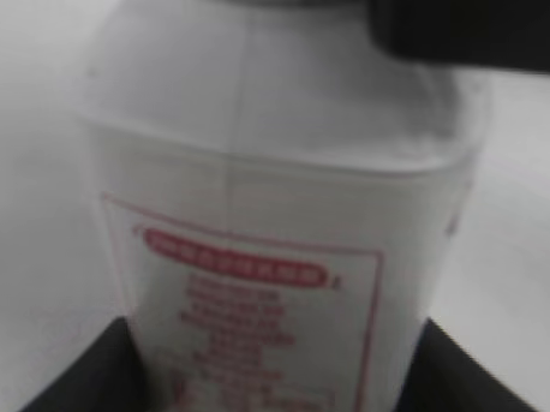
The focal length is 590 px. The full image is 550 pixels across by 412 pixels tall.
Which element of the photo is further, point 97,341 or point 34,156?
point 34,156

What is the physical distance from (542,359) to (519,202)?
60 millimetres

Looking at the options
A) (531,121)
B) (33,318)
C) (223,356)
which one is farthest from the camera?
(531,121)

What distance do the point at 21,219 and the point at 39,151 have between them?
1.23 inches

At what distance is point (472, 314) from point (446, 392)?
7.4 centimetres

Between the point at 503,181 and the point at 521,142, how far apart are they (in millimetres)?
27

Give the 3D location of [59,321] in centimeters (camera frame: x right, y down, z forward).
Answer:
(-5.5, 2.9, 15.1)

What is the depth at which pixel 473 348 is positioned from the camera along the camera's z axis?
6.10 inches

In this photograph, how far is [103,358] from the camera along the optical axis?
0.325ft

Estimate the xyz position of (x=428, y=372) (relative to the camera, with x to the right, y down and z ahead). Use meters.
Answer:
(0.026, 0.028, 0.101)

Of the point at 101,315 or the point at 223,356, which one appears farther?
the point at 101,315

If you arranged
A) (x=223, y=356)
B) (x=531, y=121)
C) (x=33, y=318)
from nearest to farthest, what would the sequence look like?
(x=223, y=356), (x=33, y=318), (x=531, y=121)

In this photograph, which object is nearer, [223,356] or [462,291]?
[223,356]

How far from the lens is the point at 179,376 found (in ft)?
0.33

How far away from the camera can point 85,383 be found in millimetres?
92

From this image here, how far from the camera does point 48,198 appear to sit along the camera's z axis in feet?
0.60

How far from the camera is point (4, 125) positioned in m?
0.20

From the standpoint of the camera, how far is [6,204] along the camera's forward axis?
179mm

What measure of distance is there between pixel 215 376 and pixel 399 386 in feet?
0.11

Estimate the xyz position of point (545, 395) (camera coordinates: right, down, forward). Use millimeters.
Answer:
(65, 46, 147)

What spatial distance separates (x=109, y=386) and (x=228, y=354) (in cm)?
2.1

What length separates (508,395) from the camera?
0.09m

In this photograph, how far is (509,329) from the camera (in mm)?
160
